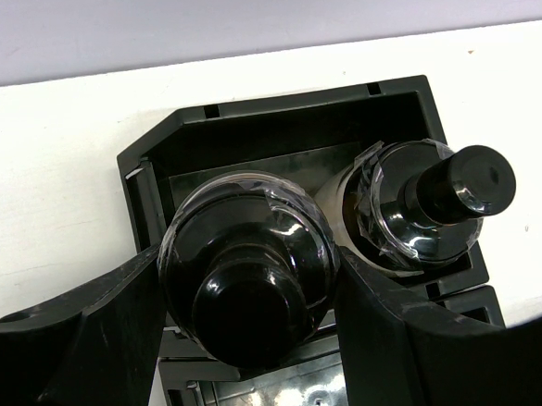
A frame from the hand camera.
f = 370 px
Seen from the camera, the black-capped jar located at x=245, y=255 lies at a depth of 9.6 centimetres.
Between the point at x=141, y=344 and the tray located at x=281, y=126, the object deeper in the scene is the tray located at x=281, y=126.
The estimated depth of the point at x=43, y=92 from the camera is 24.4 centimetres.
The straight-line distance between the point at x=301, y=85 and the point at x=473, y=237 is 17.6 centimetres.
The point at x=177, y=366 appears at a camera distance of 18.4 centimetres.
